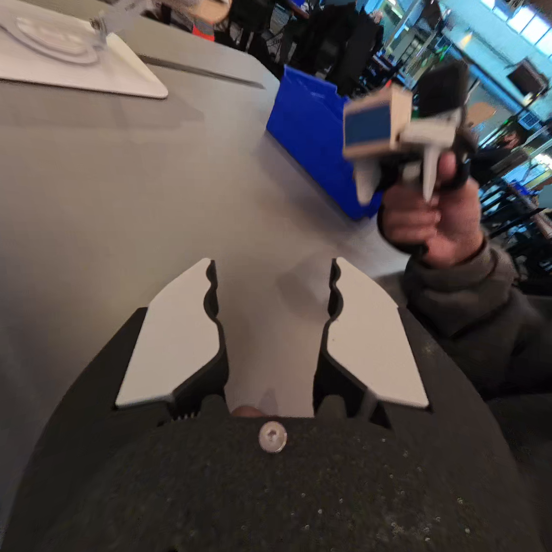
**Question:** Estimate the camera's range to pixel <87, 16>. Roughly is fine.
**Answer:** Estimated at 37 centimeters.

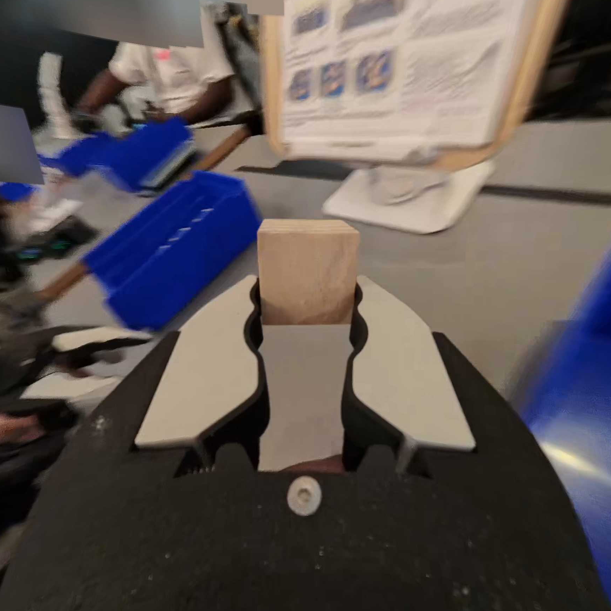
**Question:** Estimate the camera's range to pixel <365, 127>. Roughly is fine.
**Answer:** Estimated at 32 centimeters.

